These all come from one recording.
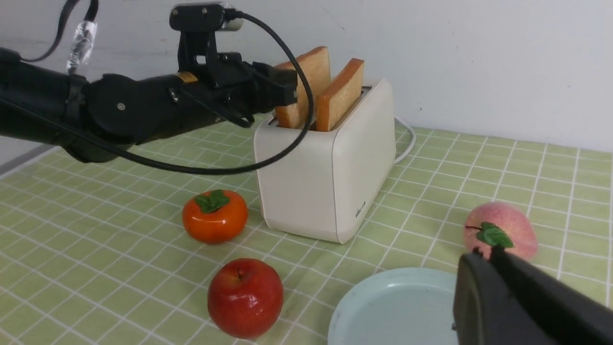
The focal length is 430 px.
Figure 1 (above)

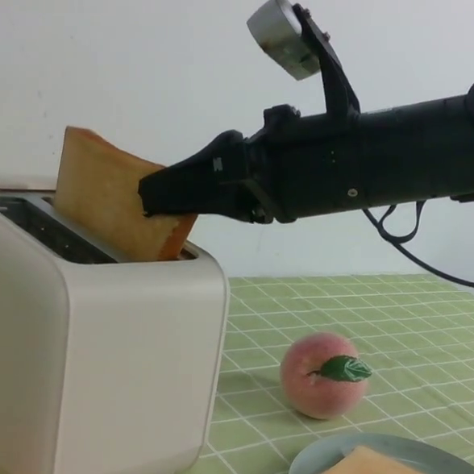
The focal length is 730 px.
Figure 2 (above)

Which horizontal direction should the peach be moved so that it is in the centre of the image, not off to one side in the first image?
Left.
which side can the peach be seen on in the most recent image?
Right.
